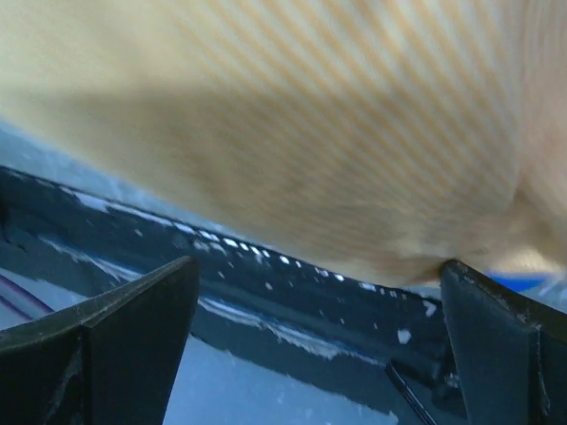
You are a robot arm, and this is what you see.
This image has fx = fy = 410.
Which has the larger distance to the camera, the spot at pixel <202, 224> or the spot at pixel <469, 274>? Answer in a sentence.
Between the spot at pixel <202, 224> and the spot at pixel <469, 274>, the greater distance from the camera belongs to the spot at pixel <202, 224>.
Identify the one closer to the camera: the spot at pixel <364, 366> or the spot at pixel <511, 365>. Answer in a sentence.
Weighing the spot at pixel <364, 366> against the spot at pixel <511, 365> for camera distance, the nearer is the spot at pixel <511, 365>.
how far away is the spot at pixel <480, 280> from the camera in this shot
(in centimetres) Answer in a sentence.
The spot at pixel <480, 280> sits 10.9 centimetres from the camera.
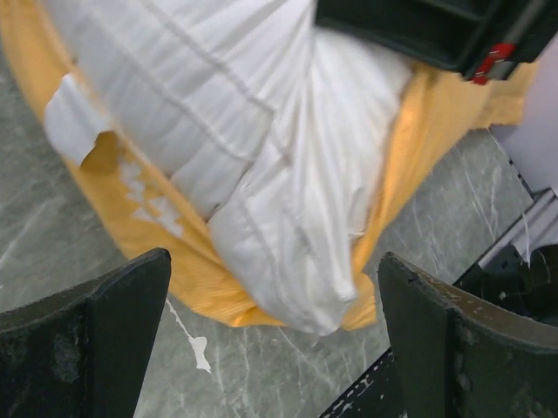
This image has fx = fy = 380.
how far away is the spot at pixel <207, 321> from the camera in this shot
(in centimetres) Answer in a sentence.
The spot at pixel <207, 321> sits 36.2 centimetres from the camera.
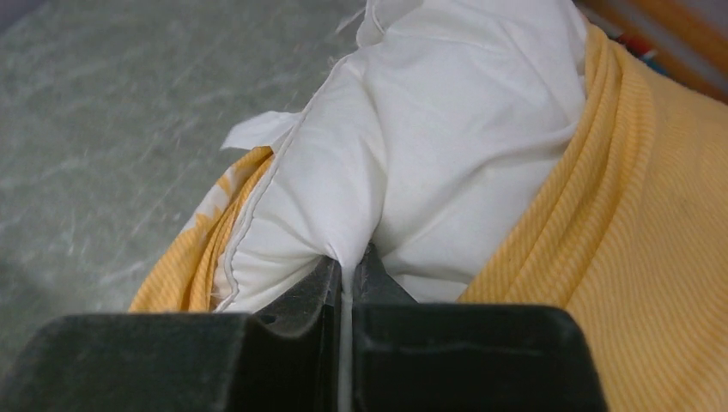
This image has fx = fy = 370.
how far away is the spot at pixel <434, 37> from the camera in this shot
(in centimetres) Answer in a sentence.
The spot at pixel <434, 37> sits 16.4 centimetres from the camera.
